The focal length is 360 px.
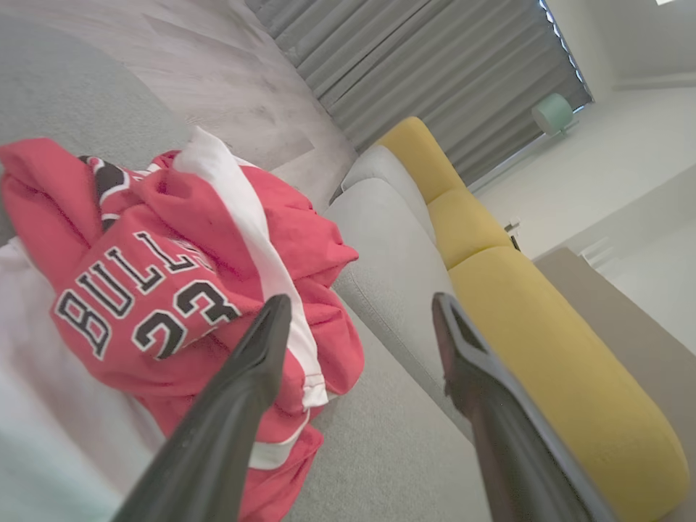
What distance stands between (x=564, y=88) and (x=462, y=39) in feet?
3.39

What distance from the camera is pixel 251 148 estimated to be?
1.45 metres

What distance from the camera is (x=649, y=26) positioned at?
2.43m

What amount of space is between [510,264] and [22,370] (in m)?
1.52

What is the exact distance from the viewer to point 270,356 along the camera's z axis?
80mm

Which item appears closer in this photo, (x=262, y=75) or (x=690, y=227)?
(x=690, y=227)

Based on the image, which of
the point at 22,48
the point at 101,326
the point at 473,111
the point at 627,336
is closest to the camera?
the point at 101,326

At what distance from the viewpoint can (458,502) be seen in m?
0.35

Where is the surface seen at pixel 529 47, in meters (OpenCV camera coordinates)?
(1.595, -1.878, 3.084)

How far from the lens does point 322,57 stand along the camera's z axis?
10.726ft

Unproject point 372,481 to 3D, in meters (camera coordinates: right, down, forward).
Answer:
(0.019, 0.170, 0.262)

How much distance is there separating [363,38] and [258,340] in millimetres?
3685

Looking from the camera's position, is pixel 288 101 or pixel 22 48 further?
pixel 288 101

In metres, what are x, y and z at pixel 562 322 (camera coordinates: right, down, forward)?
(0.641, 0.183, 1.021)

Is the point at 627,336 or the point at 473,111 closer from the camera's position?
the point at 627,336

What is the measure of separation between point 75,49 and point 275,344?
1.254ft

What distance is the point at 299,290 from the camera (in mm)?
227

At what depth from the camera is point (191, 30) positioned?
1.65 meters

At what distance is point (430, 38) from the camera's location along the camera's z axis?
313.3cm

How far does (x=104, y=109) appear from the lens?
292 millimetres

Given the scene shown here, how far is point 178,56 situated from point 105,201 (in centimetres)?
150.5

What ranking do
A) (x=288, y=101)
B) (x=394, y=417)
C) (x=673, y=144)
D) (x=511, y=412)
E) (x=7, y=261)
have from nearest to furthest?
(x=511, y=412) < (x=7, y=261) < (x=394, y=417) < (x=673, y=144) < (x=288, y=101)

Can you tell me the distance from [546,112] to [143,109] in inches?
126.30
